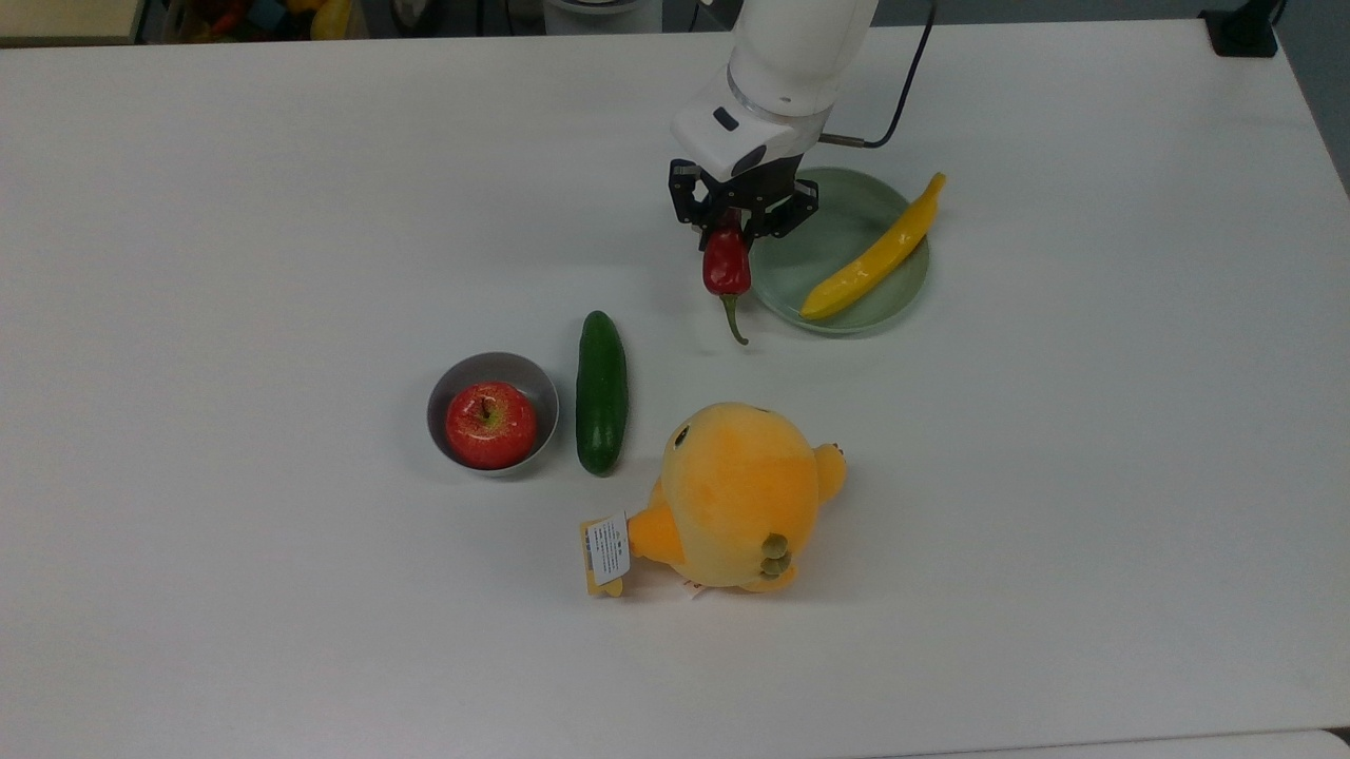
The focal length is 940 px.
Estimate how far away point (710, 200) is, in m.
0.85
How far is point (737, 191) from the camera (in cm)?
82.3
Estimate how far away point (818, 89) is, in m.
0.69
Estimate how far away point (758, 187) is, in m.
0.78
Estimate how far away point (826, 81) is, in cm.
68.1
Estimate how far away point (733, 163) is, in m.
0.70
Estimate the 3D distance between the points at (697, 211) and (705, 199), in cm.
1.4
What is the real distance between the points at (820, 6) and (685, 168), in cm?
23.2
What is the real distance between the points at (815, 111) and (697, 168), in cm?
14.6
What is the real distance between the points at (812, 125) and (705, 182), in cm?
13.1
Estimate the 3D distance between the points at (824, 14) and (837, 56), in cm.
4.0
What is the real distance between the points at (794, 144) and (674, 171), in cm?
13.2
